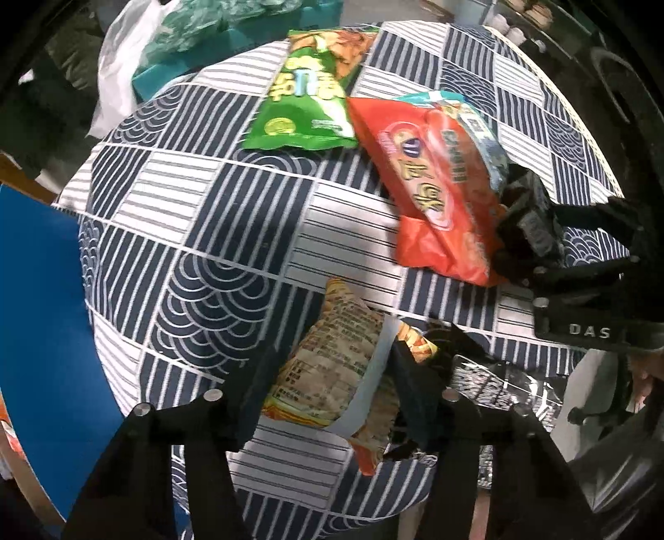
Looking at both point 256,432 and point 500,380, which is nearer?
point 500,380

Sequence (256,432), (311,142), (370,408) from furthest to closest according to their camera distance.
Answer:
(311,142), (256,432), (370,408)

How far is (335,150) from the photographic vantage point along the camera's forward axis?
6.79 inches

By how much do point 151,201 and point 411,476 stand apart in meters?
0.264

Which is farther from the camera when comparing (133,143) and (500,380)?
(133,143)

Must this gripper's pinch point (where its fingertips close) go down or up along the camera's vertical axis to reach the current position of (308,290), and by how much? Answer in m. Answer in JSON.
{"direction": "up", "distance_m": 0.028}

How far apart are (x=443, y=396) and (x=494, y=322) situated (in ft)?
0.343

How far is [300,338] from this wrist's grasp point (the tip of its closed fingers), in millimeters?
26

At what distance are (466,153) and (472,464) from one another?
16.0 centimetres

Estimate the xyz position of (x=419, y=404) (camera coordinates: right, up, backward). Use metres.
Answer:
(0.030, -0.042, -0.075)

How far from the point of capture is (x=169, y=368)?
132 millimetres

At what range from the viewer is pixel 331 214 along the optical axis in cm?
16.5

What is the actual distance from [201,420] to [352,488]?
12.2cm

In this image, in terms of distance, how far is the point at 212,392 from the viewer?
7.5cm

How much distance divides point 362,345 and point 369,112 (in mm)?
140

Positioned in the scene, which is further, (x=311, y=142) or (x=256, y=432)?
(x=311, y=142)

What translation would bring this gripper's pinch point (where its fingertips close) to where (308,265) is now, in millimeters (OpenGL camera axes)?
(-14, 44, -28)

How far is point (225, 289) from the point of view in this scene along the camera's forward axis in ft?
0.490

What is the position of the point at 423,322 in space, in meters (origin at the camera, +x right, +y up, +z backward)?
(0.059, -0.028, -0.153)

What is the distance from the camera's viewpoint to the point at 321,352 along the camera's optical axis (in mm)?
109

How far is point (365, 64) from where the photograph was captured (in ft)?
0.591

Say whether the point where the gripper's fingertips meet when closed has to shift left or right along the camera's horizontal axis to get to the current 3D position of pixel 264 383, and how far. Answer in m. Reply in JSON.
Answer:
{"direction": "left", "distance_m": 0.026}

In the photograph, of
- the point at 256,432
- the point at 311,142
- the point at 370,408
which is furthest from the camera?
the point at 311,142

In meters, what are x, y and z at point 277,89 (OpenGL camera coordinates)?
(-0.035, 0.125, -0.130)

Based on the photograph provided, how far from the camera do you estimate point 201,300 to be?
5.73 inches

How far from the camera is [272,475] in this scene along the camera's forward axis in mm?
125

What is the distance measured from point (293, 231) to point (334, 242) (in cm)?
2.7
